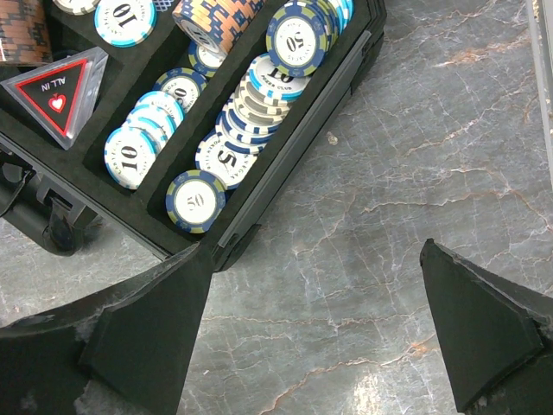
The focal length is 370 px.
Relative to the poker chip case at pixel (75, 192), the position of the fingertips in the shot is lower.
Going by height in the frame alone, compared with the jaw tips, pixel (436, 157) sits higher.
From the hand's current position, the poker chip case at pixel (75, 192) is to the left.
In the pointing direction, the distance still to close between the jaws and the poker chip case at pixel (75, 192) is 7.0 centimeters.
